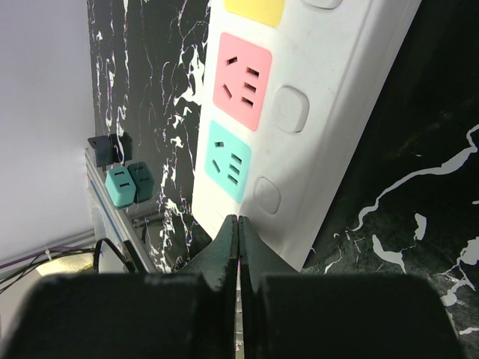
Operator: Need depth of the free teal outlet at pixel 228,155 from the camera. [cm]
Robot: 14.5 centimeters
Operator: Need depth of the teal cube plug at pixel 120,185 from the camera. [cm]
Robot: 36.9 centimeters
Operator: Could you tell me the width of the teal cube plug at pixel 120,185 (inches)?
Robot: 1.4 inches
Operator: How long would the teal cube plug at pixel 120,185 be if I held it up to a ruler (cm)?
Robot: 5.1 centimeters
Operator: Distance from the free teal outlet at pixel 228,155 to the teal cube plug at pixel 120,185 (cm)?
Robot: 26.8 centimeters
